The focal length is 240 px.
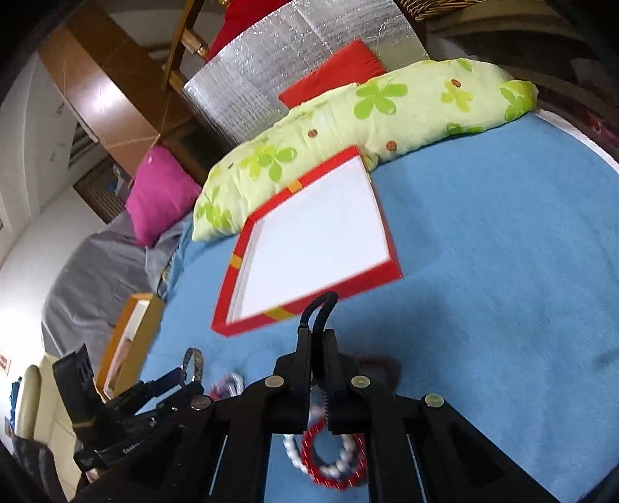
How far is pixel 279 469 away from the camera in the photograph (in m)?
0.16

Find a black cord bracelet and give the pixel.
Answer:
(323, 306)

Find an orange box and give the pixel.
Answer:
[128, 337]

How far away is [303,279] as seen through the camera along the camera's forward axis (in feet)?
0.96

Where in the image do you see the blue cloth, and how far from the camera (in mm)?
(503, 252), 164 mm

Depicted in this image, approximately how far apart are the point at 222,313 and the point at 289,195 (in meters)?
0.25

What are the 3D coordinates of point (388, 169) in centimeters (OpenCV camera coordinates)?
(12.2, -16.8, 34.7)

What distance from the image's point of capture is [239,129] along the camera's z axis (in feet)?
3.09

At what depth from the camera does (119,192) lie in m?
3.32

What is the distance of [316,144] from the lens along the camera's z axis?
1.230 feet

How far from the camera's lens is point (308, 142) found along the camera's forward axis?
1.251 feet

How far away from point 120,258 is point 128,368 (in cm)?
52.2

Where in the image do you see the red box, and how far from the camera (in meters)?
[387, 279], 0.217 meters

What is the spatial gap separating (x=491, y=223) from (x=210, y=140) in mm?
1228

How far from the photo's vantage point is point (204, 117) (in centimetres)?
87.7

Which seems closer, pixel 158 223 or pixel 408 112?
pixel 408 112

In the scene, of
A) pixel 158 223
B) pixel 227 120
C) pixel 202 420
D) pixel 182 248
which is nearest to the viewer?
pixel 202 420

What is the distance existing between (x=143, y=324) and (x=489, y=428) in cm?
74.9

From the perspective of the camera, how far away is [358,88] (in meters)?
0.34

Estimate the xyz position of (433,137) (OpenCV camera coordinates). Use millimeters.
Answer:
(193, -220, 303)

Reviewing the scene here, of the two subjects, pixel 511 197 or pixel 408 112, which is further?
pixel 408 112
